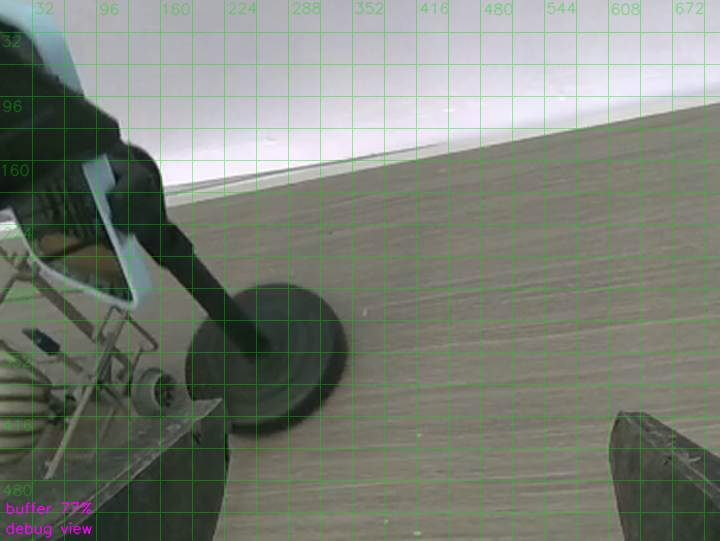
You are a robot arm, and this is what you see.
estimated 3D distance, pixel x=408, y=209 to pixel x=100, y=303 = 28.1 cm
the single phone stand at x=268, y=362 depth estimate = 51.1 cm
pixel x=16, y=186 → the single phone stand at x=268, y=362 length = 24.6 cm
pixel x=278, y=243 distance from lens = 64.1 cm
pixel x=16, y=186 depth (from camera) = 29.1 cm
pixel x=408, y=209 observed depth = 60.3 cm
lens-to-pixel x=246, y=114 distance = 71.5 cm
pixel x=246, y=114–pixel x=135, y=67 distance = 10.1 cm
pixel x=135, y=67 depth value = 70.2 cm
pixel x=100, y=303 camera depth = 67.7 cm
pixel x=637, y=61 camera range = 59.1 cm
